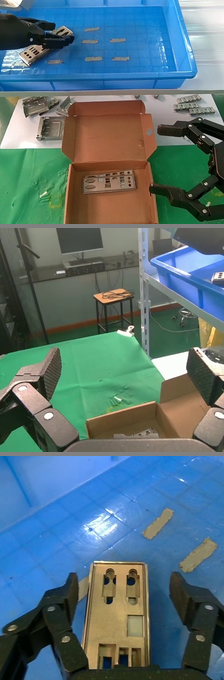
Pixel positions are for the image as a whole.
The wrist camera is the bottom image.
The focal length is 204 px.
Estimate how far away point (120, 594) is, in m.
0.165
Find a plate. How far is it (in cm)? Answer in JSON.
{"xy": [117, 610], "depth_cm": 15.9}
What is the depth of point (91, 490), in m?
0.246
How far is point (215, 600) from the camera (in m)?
0.121
